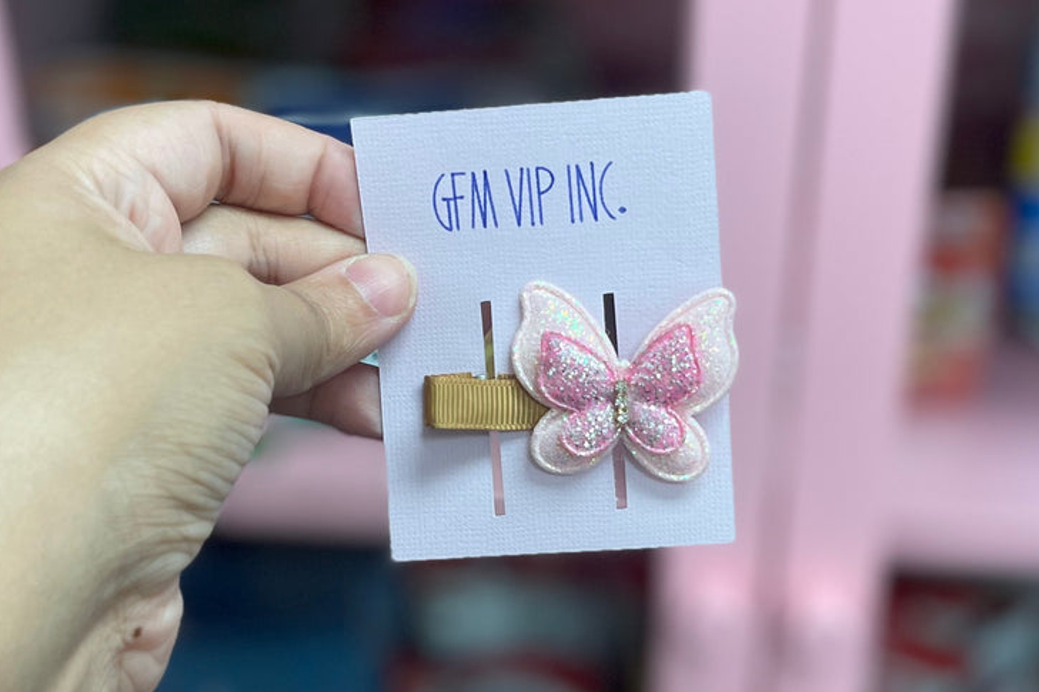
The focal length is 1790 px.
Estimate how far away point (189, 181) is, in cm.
34.6
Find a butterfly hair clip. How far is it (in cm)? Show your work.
Position in the image: (598, 387)
Edges: (426, 398), (734, 374)
Size in the image = sqrt((734 - 426)^2 + (398 - 374)^2) = 309 px
Actual size: about 5.7 cm
Distance from the camera = focal length * actual size / size in the image = 1790 * 5.7 / 309 = 33.0 cm
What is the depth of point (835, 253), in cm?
42.8
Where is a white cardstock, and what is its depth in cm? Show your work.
Position in the image: (514, 240)
Edges: (525, 550), (551, 109)
Size in the image = sqrt((551 - 525)^2 + (550 - 109)^2) = 442 px
Actual size: about 8.0 cm
Distance from the camera = focal length * actual size / size in the image = 1790 * 8.0 / 442 = 32.4 cm
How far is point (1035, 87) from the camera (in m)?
0.487
